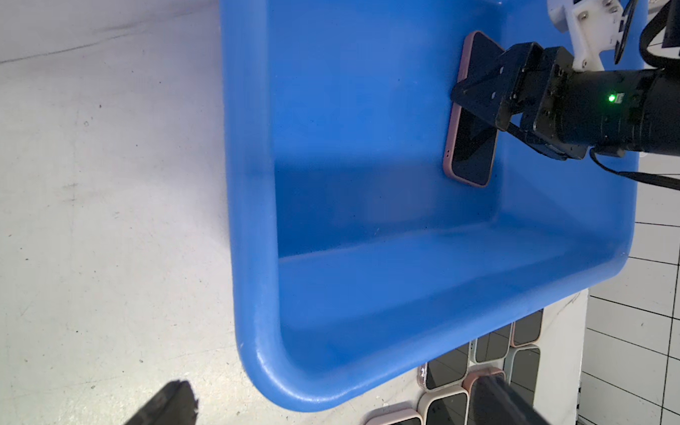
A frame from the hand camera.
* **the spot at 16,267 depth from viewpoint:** 18 centimetres
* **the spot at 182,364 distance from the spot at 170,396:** 18 centimetres
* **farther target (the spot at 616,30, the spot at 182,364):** The spot at 616,30
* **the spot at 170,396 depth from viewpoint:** 8 centimetres
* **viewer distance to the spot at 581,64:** 27 centimetres
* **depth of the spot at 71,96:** 18 centimetres
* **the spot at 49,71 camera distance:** 18 centimetres
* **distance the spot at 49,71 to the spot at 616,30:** 40 centimetres
